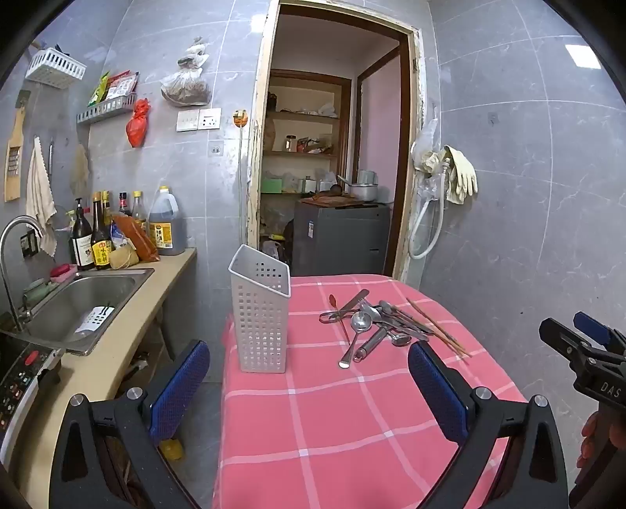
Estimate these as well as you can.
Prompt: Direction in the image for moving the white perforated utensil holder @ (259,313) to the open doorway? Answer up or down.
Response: up

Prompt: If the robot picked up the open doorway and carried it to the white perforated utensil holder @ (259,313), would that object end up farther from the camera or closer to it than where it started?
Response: closer

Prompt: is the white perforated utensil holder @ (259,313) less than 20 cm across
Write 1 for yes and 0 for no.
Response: 1

